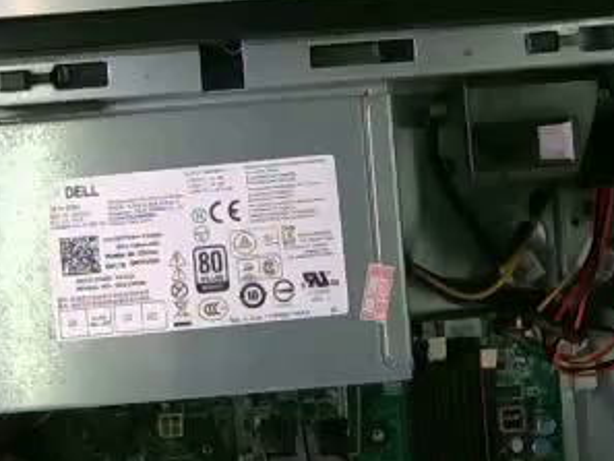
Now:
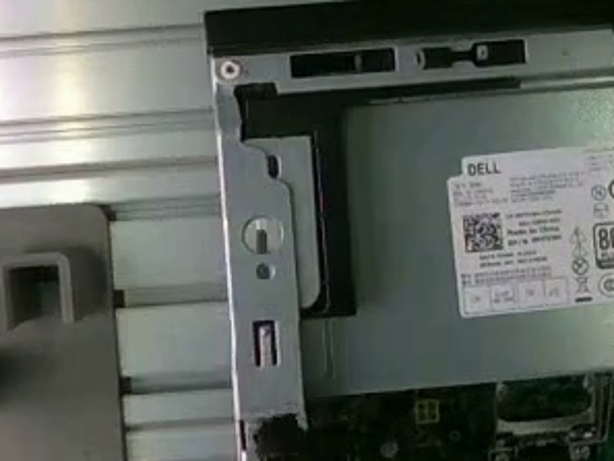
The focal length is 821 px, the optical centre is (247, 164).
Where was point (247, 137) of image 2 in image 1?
out of view
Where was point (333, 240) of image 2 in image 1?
out of view
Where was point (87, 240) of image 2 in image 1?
out of view
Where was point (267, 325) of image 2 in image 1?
out of view
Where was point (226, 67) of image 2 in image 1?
out of view
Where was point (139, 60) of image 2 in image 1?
out of view
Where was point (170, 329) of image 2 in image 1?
out of view
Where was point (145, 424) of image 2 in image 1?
out of view
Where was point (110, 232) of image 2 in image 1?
out of view
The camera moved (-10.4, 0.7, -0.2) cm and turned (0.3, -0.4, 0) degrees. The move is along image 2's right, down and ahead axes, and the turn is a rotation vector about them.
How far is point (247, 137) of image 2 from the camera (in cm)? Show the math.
Match in image 1: out of view, so can't triangulate
Depth ≈ 20.2 cm
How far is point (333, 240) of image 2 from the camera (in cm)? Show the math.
Match in image 1: out of view, so can't triangulate
Depth ≈ 20.4 cm
